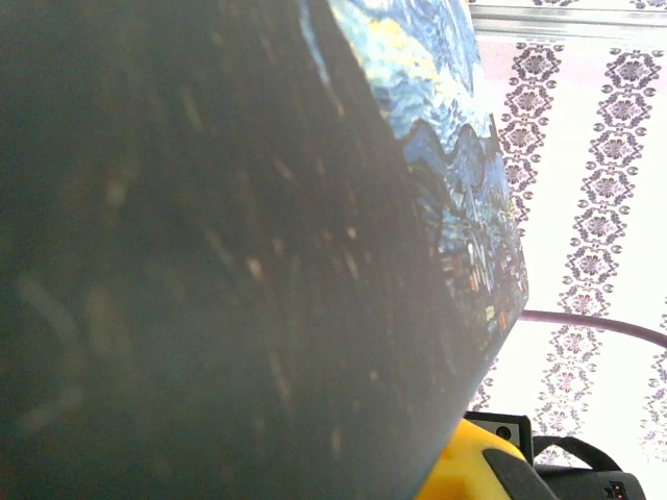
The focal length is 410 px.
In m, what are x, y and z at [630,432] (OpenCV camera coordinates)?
(0.438, 0.259, 0.585)

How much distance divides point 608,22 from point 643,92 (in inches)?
4.60

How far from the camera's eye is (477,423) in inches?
7.05

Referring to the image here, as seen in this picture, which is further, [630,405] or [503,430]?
[630,405]

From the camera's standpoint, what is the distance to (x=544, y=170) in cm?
63.6

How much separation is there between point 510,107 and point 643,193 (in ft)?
0.765

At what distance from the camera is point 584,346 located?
60.7 cm

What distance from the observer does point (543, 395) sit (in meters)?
0.615

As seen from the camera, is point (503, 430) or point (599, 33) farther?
point (599, 33)

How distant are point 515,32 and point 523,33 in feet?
0.042

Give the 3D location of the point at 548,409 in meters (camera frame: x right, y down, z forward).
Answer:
(0.335, 0.236, 0.613)

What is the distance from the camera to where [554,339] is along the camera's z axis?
617 millimetres

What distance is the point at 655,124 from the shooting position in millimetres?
601

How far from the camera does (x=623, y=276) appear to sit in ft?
1.968

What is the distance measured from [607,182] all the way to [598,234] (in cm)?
8.0

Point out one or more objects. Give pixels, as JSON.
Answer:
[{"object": "tin", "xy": [187, 259]}, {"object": "purple cable", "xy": [599, 326]}]

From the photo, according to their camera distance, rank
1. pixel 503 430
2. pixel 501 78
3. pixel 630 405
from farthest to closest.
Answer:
pixel 501 78 > pixel 630 405 > pixel 503 430

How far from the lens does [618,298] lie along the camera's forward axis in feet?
1.967
